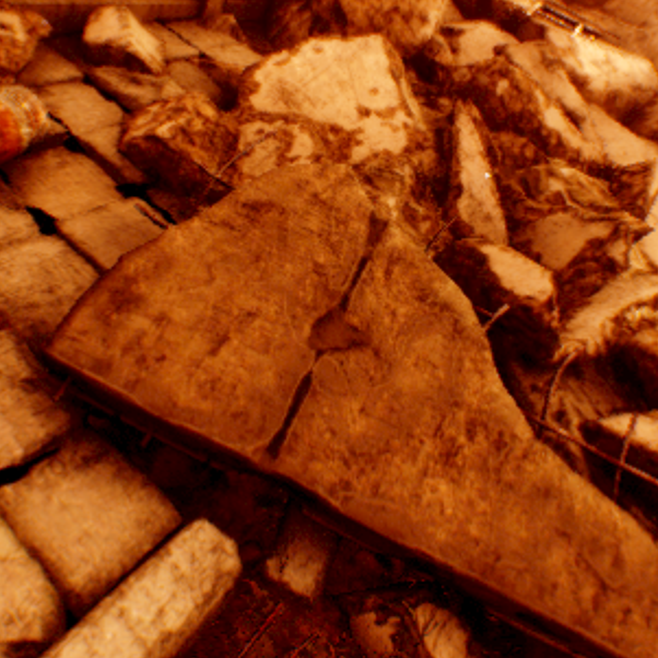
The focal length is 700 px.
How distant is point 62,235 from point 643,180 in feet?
21.6

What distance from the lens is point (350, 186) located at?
4723 millimetres

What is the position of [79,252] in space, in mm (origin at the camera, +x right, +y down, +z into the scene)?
(-1856, -611, 5258)

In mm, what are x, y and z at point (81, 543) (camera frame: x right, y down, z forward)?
(-1200, 1001, 3685)

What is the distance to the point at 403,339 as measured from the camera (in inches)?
171

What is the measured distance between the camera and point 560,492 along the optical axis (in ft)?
13.8

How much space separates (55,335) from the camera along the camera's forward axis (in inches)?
149

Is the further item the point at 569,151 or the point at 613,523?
the point at 569,151

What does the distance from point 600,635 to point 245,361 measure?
7.72ft

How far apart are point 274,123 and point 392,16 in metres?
3.22

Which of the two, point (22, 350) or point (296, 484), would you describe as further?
point (22, 350)

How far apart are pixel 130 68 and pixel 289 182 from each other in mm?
3610

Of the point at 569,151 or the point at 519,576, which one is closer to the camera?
the point at 519,576

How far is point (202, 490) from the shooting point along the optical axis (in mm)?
4357

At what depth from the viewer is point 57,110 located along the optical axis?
6.33 metres

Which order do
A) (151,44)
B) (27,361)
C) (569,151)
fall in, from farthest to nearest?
(569,151) > (151,44) > (27,361)

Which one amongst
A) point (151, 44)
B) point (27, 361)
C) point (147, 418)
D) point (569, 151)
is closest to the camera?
point (147, 418)

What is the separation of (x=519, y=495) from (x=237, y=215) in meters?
2.35

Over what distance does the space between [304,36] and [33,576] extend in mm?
7393

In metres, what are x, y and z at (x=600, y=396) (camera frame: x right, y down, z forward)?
(2.17, 0.49, 5.69)

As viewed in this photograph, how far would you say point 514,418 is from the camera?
14.1ft

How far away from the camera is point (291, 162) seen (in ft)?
20.3

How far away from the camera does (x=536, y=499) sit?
4.14 m
